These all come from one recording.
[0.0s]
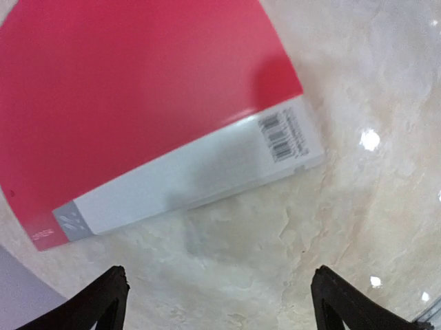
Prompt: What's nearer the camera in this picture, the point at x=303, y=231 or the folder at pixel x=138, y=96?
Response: The folder at pixel x=138, y=96.

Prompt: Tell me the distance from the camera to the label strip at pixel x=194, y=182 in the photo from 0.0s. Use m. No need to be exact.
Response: 0.14 meters.

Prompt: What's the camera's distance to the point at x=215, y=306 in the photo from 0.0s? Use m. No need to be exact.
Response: 0.21 meters.

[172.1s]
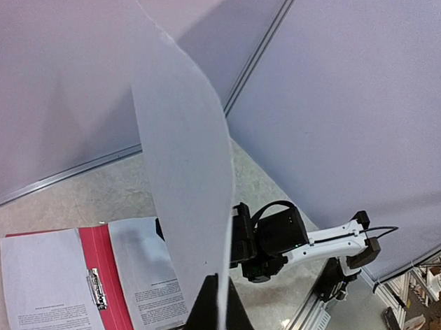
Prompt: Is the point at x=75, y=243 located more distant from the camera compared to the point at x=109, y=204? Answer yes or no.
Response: No.

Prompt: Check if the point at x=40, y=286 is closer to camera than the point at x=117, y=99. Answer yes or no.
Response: Yes.

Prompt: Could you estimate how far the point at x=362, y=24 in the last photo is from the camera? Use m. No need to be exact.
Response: 0.59 meters.

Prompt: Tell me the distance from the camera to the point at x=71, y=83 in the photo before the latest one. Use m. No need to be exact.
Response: 0.14 meters.

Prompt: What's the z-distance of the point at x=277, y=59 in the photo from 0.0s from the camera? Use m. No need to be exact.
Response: 0.11 meters.

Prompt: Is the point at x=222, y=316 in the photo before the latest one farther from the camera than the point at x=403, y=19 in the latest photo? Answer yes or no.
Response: No.

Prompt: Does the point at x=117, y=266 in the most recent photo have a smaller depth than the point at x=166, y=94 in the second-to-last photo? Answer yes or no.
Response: No.

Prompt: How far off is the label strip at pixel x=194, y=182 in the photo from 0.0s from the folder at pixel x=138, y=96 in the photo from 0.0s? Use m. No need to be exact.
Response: 0.06 meters.

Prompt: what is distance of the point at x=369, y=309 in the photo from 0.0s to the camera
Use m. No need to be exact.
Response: 0.05 meters.

